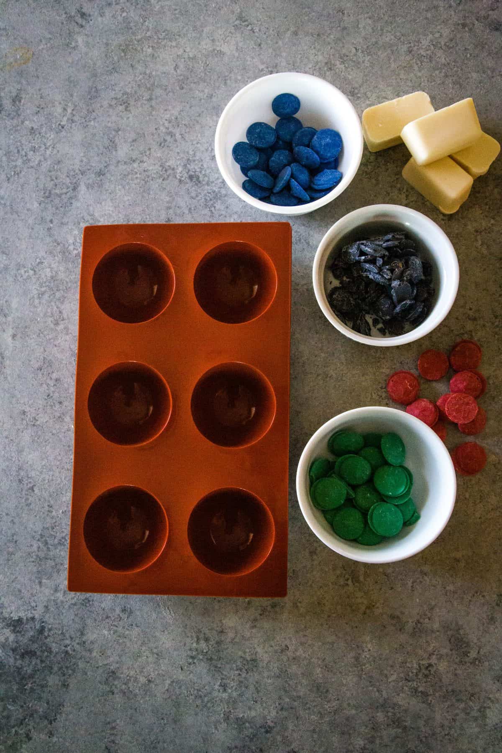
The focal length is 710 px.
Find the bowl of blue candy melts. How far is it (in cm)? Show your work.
Pixel: (288, 142)
Opposite edges: (216, 156), (362, 131)
Apparent size = sqrt((362 - 216)^2 + (156 - 131)^2) = 148 px
Actual size ≈ 12.0 cm
Distance = focal length * actual size / apparent size = 710 * 12.0 / 148 = 57.6 cm
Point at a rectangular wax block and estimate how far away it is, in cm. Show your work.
Pixel: (442, 131)
Opposite edges: (408, 148), (477, 115)
Apparent size = sqrt((477 - 408)^2 + (148 - 115)^2) = 76 px
Actual size ≈ 5.9 cm
Distance = focal length * actual size / apparent size = 710 * 5.9 / 76 = 55.1 cm
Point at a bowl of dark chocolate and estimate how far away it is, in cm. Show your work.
Pixel: (385, 275)
Opposite edges: (312, 275), (457, 275)
Apparent size = 457 - 312 = 145 px
Actual size ≈ 11.4 cm
Distance = focal length * actual size / apparent size = 710 * 11.4 / 145 = 55.8 cm
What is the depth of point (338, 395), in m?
0.597
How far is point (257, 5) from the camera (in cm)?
62.0
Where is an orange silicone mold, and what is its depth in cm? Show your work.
Pixel: (182, 409)
Opposite edges: (176, 592), (188, 225)
Apparent size = sqrt((188 - 176)^2 + (592 - 225)^2) = 367 px
Actual size ≈ 27.6 cm
Distance = focal length * actual size / apparent size = 710 * 27.6 / 367 = 53.4 cm
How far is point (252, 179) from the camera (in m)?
0.569
